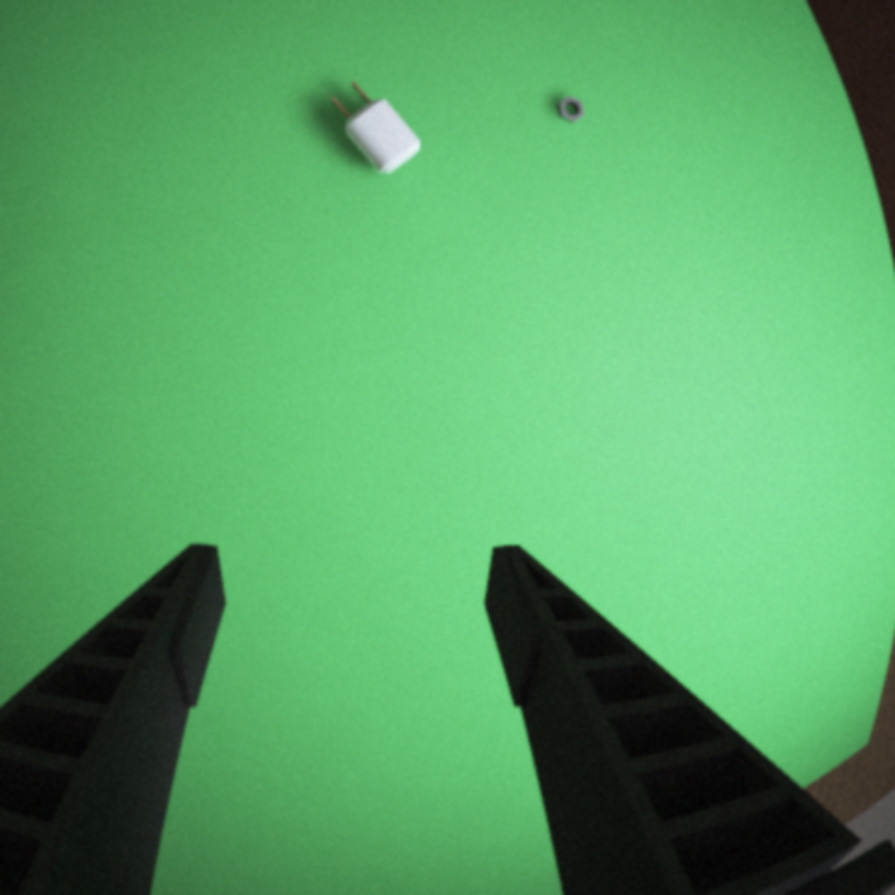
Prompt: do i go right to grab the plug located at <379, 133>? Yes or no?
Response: yes

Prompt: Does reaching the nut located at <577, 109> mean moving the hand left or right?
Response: right

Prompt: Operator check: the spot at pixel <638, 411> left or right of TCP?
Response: right

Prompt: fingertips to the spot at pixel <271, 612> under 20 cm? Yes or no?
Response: no

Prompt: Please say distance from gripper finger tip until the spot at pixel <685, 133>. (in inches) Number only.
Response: 12.3

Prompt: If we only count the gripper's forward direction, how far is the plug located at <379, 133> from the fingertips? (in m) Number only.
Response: 0.186

